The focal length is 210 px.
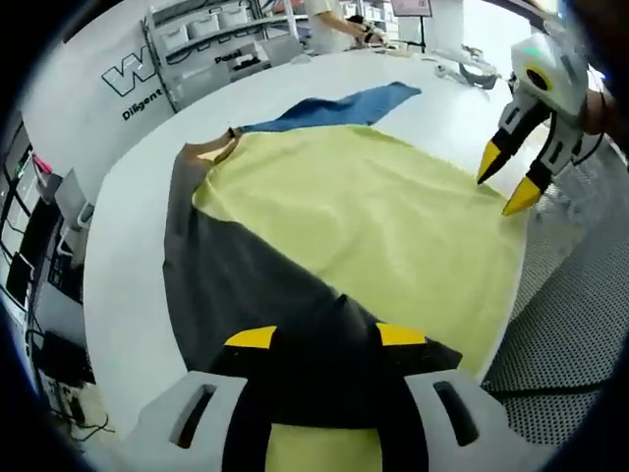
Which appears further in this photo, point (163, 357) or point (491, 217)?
point (491, 217)

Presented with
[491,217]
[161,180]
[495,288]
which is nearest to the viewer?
[495,288]

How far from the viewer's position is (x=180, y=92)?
120.4 centimetres

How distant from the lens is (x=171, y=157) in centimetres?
34.2

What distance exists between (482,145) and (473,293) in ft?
0.841

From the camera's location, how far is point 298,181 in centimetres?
21.6

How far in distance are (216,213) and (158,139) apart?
1.938 ft

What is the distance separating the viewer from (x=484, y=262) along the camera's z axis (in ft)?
0.453

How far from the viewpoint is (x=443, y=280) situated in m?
0.137

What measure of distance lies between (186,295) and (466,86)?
3.025ft

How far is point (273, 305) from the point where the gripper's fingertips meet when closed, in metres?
0.031

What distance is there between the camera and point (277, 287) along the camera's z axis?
5.66 inches

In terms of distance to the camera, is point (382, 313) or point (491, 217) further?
point (491, 217)

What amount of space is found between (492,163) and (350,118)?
0.220m

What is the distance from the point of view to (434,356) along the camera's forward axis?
0.214 feet

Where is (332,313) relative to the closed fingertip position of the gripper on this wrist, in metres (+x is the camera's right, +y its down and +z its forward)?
(0.011, 0.000, 0.004)

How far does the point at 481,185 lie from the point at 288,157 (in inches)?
9.38

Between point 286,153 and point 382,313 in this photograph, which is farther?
point 286,153

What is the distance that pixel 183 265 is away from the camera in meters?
0.163

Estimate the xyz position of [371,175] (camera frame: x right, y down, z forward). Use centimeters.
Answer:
(5.4, -6.3, 20.8)

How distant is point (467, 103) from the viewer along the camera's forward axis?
0.342m

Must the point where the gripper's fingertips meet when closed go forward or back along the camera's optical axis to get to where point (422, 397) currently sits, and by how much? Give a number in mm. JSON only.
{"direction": "back", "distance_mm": 81}

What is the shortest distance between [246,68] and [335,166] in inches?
90.53

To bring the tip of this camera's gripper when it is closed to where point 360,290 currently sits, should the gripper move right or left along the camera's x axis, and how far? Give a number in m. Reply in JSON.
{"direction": "right", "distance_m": 0.031}

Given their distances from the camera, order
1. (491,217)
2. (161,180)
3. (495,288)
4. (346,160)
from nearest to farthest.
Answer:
(495,288) < (491,217) < (346,160) < (161,180)

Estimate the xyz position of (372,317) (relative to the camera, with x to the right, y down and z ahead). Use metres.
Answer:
(0.035, 0.054, 0.127)

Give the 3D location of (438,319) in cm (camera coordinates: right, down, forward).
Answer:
(8.4, 5.9, 12.2)
